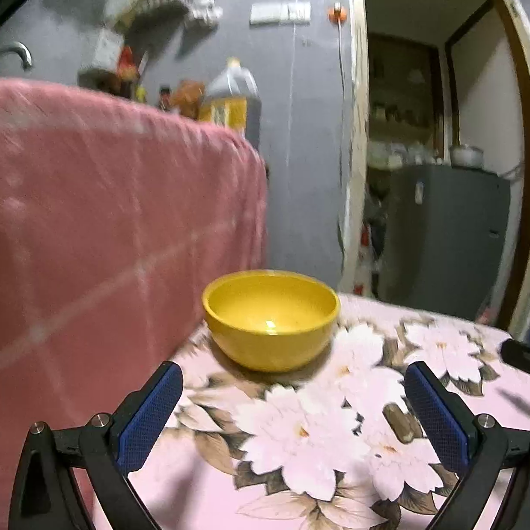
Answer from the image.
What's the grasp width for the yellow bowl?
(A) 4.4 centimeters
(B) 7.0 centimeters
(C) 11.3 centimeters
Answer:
C
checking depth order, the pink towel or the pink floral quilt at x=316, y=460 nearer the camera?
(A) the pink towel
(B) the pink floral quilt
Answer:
A
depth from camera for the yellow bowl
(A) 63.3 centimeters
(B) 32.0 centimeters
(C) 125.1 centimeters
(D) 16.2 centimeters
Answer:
B
